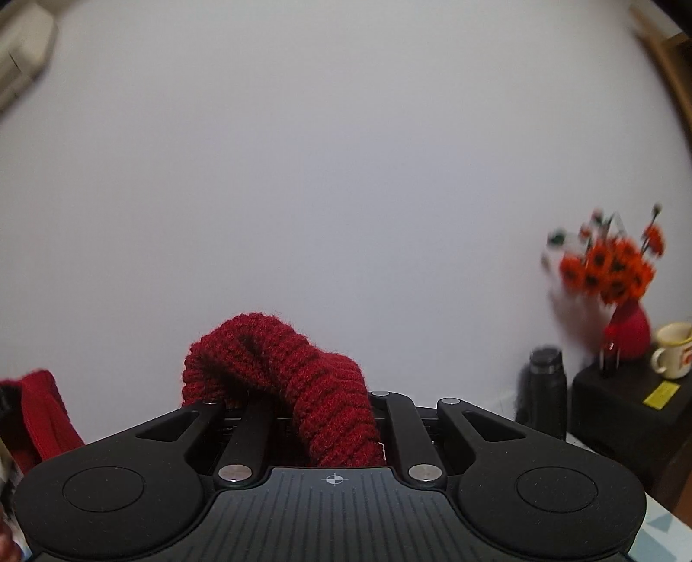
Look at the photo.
Question: From where this photo was taken, how far away is the red knit at (x=281, y=372)? Report lengths in meters. No need to be exact. Tell me briefly.
Answer: The camera is 0.08 m from the red knit at (x=281, y=372).

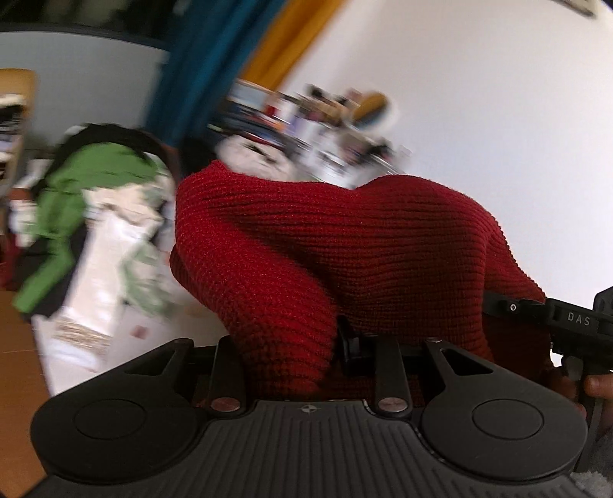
Question: From where this photo was taken, how far away is the cluttered shelf at (x=307, y=126)? Report lengths in meters. No need to be exact. Tell me briefly.
Answer: The camera is 1.04 m from the cluttered shelf at (x=307, y=126).

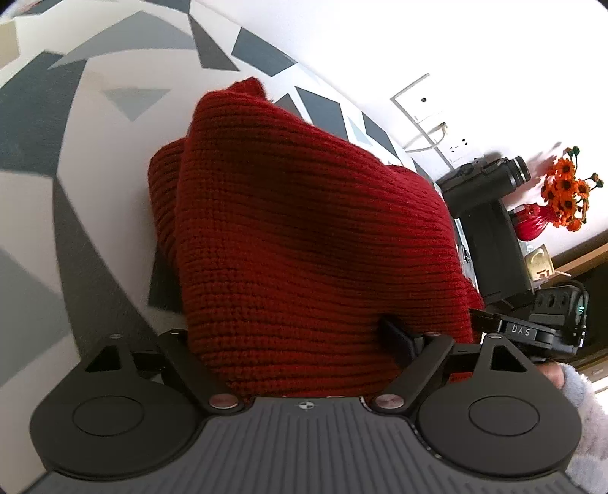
Question: From where this photo was taken, how far away is the wall socket at (x=429, y=114)? Report lengths in meters. No need to be exact. Tell me briefly.
Answer: The camera is 0.52 m from the wall socket at (x=429, y=114).

